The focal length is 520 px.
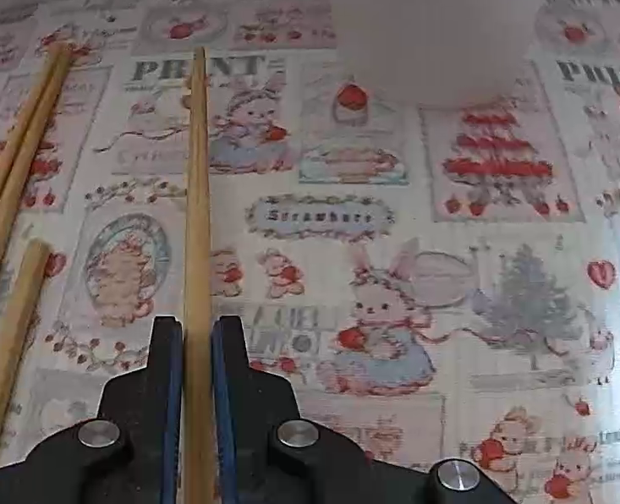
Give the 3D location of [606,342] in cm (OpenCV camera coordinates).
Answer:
(9.1, 2.9, 13.7)

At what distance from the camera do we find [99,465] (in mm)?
72

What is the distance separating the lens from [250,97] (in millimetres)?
183

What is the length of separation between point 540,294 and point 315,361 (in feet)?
0.230

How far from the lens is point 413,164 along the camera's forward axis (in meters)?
0.167

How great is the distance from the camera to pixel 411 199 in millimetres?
161

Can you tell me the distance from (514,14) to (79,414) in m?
0.177

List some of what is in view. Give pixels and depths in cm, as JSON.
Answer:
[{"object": "printed tablecloth", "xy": [493, 271], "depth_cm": 15.0}, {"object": "single chopstick", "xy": [197, 169], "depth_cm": 15.9}]

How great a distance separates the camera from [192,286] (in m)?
0.136

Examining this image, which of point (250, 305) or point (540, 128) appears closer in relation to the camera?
point (250, 305)

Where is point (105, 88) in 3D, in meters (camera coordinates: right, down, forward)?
(-0.081, -0.066, 0.190)

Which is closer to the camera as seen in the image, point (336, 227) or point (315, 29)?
point (336, 227)

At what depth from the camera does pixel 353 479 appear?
0.244 feet

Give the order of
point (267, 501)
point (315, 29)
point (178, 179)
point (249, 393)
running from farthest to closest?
point (315, 29) → point (178, 179) → point (249, 393) → point (267, 501)

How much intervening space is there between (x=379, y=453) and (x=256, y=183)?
9.1 cm

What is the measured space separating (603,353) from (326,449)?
0.102m

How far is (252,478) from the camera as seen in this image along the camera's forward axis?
3.05 inches

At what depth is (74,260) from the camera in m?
0.155
